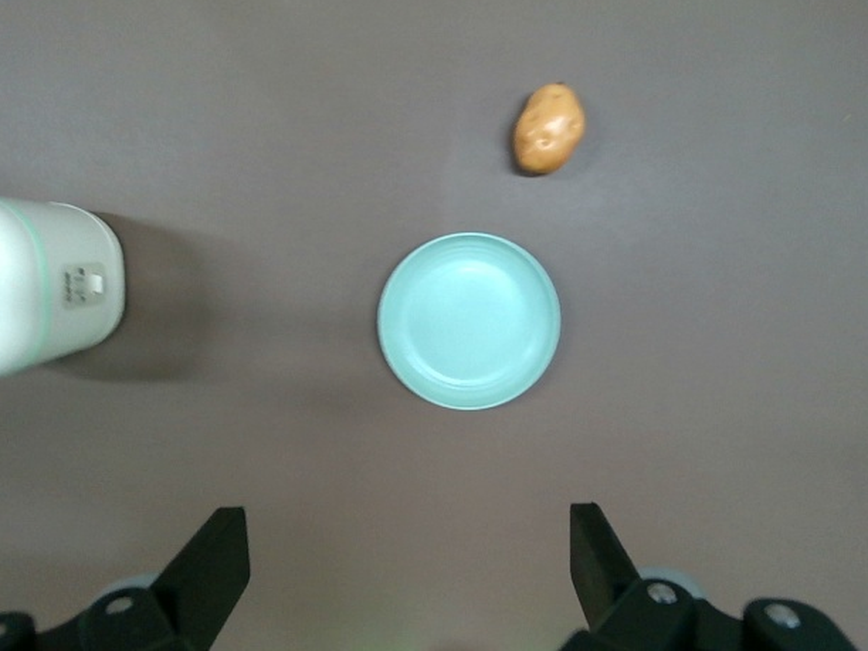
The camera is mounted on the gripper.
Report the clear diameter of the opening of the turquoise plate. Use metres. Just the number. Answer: 0.18
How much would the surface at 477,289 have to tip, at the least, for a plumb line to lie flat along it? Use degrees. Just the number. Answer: 89
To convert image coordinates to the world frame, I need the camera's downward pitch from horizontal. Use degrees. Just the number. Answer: 81
